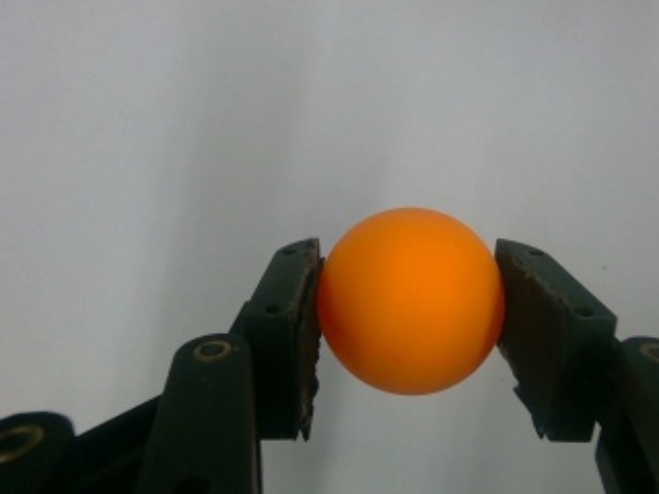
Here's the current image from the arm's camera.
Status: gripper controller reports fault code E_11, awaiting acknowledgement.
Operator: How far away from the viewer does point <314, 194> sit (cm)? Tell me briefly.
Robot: Maybe 24.0 cm.
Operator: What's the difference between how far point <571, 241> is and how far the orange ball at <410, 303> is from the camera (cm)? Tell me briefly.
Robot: Roughly 13.7 cm farther from the camera.
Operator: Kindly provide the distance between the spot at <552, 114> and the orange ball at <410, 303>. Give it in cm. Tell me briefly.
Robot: Roughly 19.0 cm in a straight line.
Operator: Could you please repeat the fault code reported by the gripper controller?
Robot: E_11
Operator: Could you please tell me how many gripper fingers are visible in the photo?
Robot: Two fingers
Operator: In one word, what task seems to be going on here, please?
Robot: Grasping
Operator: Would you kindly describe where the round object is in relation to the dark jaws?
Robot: The round object is between the two dark jaws.
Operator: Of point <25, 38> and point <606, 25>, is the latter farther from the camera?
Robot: no
